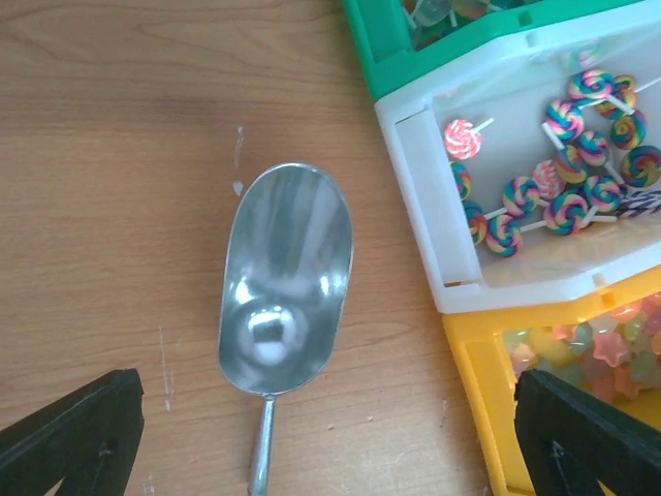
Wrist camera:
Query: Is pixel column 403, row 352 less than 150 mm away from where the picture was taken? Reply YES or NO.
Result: NO
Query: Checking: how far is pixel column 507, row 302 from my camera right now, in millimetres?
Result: 195
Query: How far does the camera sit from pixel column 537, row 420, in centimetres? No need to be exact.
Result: 9
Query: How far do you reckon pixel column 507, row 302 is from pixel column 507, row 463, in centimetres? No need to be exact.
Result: 9
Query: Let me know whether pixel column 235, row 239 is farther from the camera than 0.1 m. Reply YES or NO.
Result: YES
